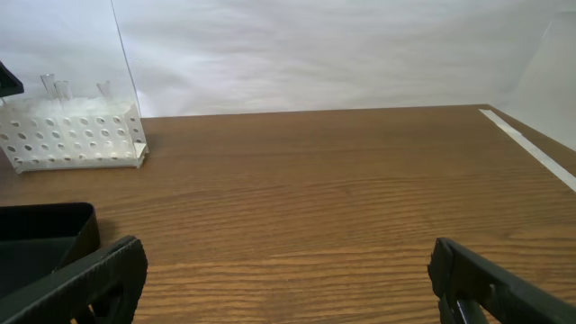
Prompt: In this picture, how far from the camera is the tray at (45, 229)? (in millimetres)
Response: 321 millimetres.

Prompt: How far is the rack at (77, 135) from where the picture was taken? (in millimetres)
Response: 410 millimetres.

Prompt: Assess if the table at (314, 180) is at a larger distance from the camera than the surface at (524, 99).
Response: No.

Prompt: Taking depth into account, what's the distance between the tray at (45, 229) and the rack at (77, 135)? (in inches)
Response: 5.7 inches.

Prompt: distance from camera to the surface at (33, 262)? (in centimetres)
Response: 29.9 centimetres.

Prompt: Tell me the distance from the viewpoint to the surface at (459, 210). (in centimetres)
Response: 37.6 centimetres.

